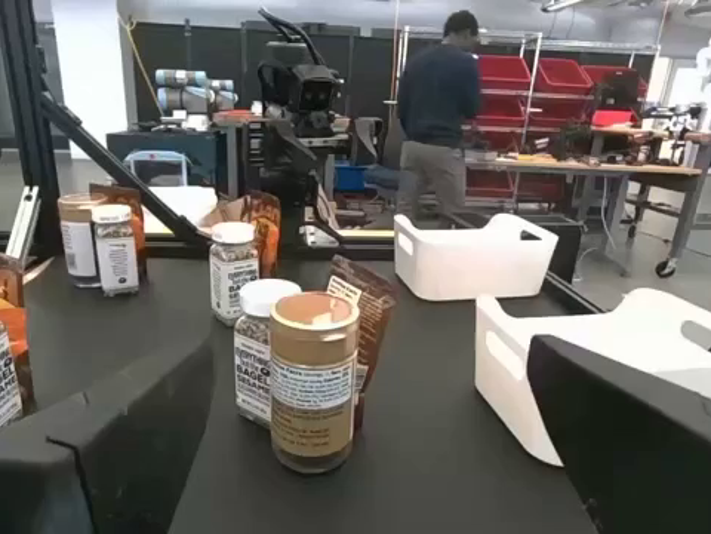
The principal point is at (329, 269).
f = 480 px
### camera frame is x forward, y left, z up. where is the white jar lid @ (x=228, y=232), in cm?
[50.9, 10.8, 4.0]

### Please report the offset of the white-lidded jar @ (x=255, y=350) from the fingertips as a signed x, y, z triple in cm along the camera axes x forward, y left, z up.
[24.1, 6.5, -4.0]

